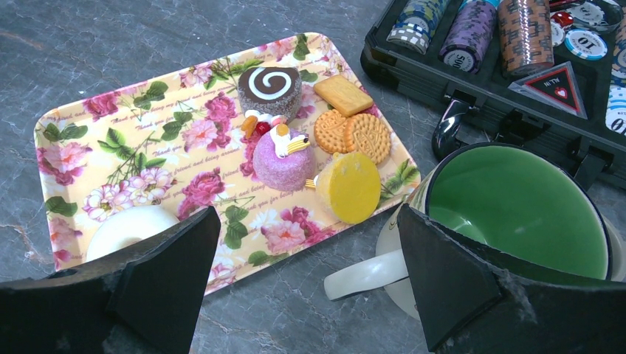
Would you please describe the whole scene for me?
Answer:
A tray of small cakes and biscuits rests on a grey surface, with a large mug beside it. An open black case holding stacks of chips is at the upper right. Two dark gripper fingers reach in from the bottom of the view.
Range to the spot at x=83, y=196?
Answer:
269 millimetres
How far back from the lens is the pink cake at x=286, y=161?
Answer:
262 millimetres
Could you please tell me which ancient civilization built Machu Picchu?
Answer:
Machu Picchu was built by the Inca civilization.
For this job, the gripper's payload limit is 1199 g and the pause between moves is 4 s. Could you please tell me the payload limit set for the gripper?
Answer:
1199 g
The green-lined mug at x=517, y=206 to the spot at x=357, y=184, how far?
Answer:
112 millimetres
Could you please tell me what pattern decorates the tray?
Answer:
The tray is decorated with pink flowers and green leaves, along with lines of script-like writing, on a cream background.
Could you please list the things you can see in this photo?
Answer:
I can see a tray with small cakes, biscuits and a white ring-shaped item, a large mug, an open black case of poker chips, and two dark gripper fingers.
